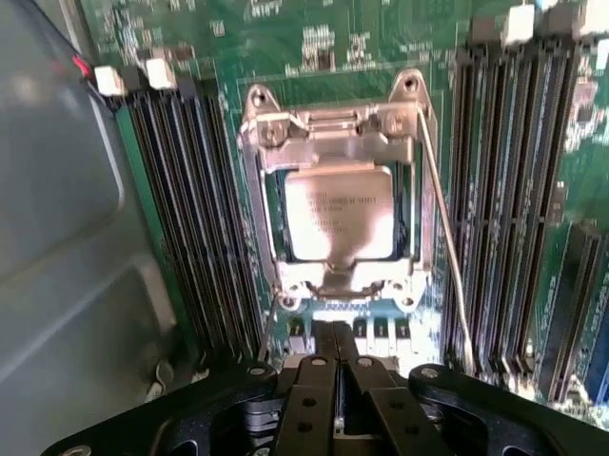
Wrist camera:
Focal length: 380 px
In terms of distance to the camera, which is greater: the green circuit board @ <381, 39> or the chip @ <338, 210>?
chip

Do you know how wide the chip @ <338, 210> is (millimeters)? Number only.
44

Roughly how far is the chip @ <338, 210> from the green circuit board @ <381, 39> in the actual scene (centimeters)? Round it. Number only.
6

